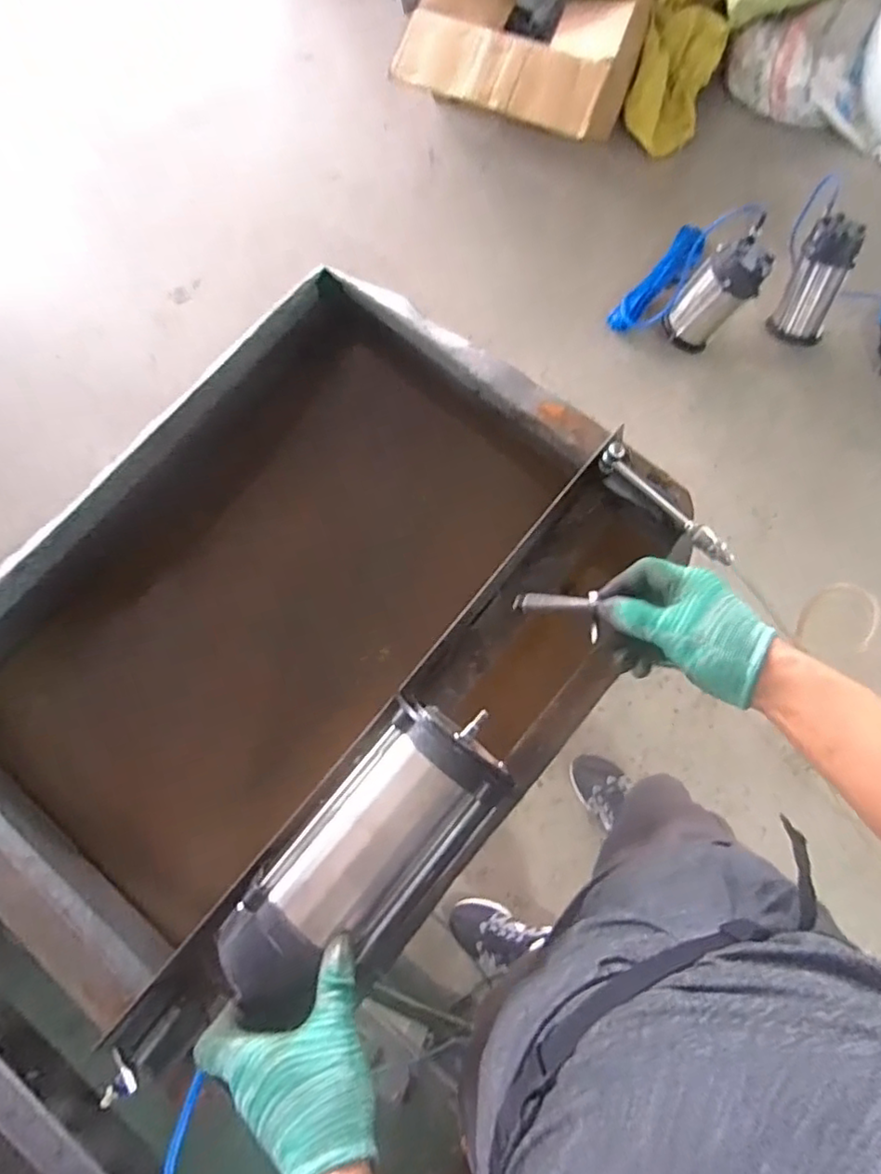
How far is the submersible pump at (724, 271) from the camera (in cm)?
146.5
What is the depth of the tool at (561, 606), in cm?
50.7
